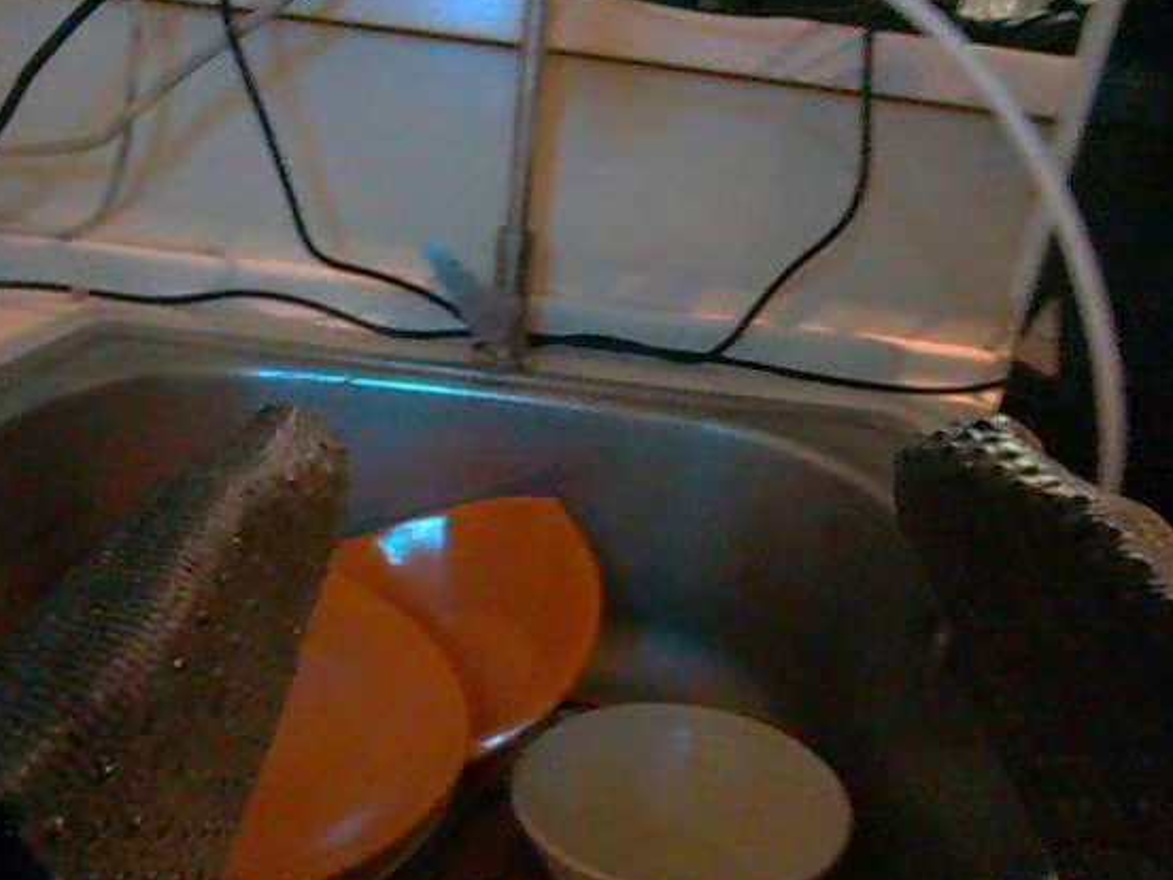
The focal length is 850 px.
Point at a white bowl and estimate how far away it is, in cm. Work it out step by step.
Position in the image: (676, 806)
Opposite edges: (511, 804), (851, 804)
Size in the image = 851 - 511 = 340 px
Physical size ≈ 17.6 cm
Distance from the camera = focal length · physical size / size in the image = 850 · 17.6 / 340 = 44.0 cm
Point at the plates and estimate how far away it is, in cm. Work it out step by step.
Position in the image: (462, 630)
Opposite edges: (436, 641), (585, 539)
Size in the image = √((585 - 436)² + (641 - 539)²) = 181 px
Physical size ≈ 11.0 cm
Distance from the camera = focal length · physical size / size in the image = 850 · 11.0 / 181 = 51.7 cm
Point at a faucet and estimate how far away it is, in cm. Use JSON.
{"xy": [519, 141], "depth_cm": 52.8}
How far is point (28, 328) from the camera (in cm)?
53.6
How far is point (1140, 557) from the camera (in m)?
0.068
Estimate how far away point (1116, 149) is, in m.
0.428
